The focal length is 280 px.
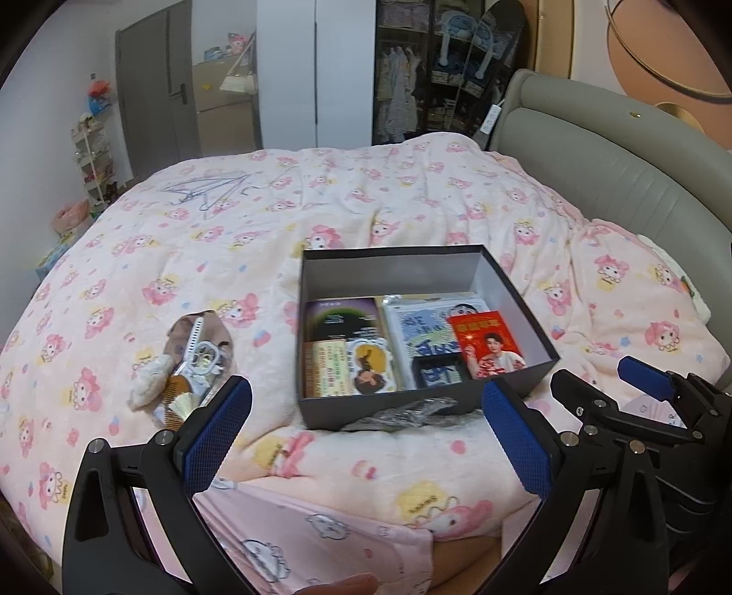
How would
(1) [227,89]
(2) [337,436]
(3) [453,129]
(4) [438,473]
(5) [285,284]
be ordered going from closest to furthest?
(4) [438,473] → (2) [337,436] → (5) [285,284] → (1) [227,89] → (3) [453,129]

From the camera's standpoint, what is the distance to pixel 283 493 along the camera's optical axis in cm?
22.1

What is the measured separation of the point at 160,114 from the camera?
5.369 ft

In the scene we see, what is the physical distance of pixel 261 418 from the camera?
0.288 m

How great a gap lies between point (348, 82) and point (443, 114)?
2.429 ft

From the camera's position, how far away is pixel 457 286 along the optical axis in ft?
1.600

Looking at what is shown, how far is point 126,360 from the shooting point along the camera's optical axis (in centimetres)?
34.1

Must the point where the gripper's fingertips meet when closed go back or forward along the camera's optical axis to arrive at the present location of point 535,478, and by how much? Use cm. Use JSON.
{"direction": "back", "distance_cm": 7.2}

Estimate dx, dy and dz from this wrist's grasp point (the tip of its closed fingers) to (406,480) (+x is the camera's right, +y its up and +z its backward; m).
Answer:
(0.041, -0.137, -0.094)

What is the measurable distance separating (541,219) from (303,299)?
629mm

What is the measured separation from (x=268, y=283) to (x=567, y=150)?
1.145 m

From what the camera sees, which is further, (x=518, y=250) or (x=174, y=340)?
(x=518, y=250)

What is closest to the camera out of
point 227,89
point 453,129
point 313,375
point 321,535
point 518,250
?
point 321,535

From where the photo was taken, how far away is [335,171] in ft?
2.967

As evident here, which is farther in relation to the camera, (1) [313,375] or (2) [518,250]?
(2) [518,250]

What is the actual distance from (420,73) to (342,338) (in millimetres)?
2014

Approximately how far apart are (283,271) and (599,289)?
614 millimetres

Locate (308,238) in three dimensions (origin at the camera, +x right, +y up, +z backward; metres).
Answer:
(-0.108, 0.118, -0.540)

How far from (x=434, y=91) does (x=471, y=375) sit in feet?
6.735

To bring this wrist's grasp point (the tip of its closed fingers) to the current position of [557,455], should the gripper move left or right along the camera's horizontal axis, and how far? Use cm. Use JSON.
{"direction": "right", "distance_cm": 5.4}

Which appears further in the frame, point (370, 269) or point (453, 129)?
point (453, 129)

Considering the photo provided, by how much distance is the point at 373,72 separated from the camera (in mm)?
1431

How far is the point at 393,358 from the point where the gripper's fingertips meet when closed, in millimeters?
223

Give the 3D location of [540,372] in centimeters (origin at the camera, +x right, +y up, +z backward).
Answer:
(21.0, -8.8, -27.9)

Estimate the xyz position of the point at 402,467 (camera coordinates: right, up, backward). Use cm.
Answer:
(3.8, -16.4, -23.7)

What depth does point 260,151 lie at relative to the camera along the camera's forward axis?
1044 millimetres

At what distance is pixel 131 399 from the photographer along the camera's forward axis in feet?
0.901
